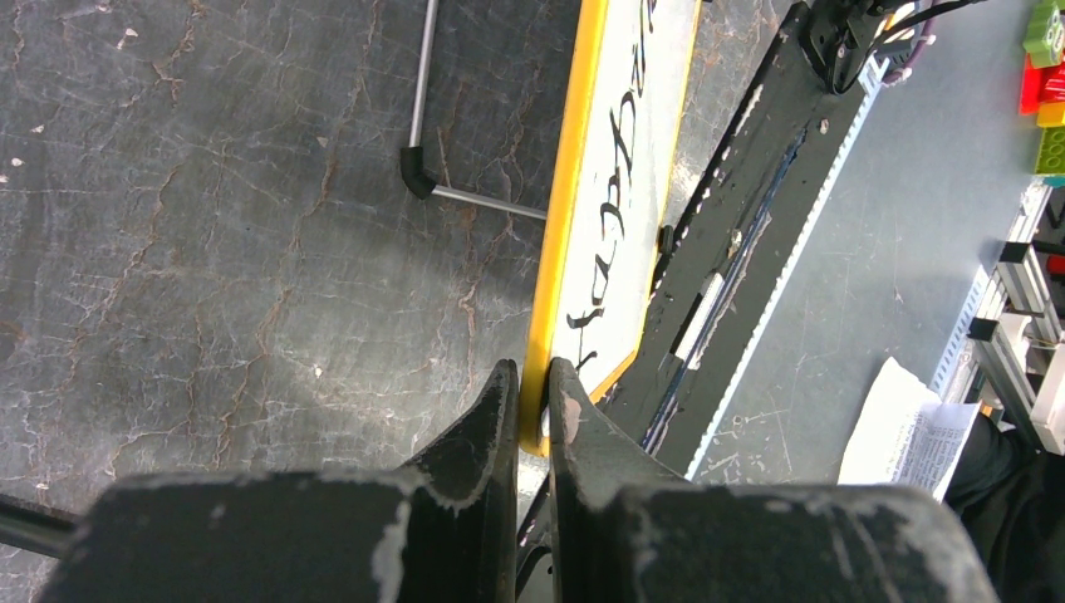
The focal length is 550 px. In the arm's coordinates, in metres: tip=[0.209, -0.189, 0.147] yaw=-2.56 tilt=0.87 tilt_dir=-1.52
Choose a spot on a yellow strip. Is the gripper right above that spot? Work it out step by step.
Yellow strip: at (549, 277)
Spot straight below the gripper: (388, 300)
Offset right in the picture ≈ -0.004 m
Offset up in the picture ≈ 0.027 m
Picture right, in the arm's axes = (cos(yaw), sin(yaw)) = (cos(-2.56), sin(-2.56)) = (-0.836, -0.549)
Picture up, in the arm's axes = (-sin(yaw), cos(yaw)) = (0.549, -0.836)
Move = offset right × picture right + offset up × picture up = -0.004 × (-0.836, -0.549) + 0.027 × (0.549, -0.836) = (0.018, -0.020) m
New position = tip + move = (0.209, -0.189) + (0.018, -0.020) = (0.227, -0.209) m
Distance to move = √(0.018² + (-0.020)²) = 0.027 m
Lined up (within 0.02 m)? 0.027 ≥ 0.02, so no
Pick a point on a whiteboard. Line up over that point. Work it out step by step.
Whiteboard: at (633, 32)
Spot straight below the gripper: (388, 300)
Offset right in the picture ≈ 0.037 m
Offset up in the picture ≈ 0.095 m
Picture right, in the arm's axes = (cos(yaw), sin(yaw)) = (cos(-2.56), sin(-2.56)) = (-0.836, -0.549)
Picture up, in the arm's axes = (-sin(yaw), cos(yaw)) = (0.549, -0.836)
Move = offset right × picture right + offset up × picture up = 0.037 × (-0.836, -0.549) + 0.095 × (0.549, -0.836) = (0.021, -0.100) m
New position = tip + move = (0.209, -0.189) + (0.021, -0.100) = (0.230, -0.289) m
Distance to move = √(0.021² + (-0.100)²) = 0.102 m
Lined up already (within 0.02 m)? 0.102 ≥ 0.02, so no
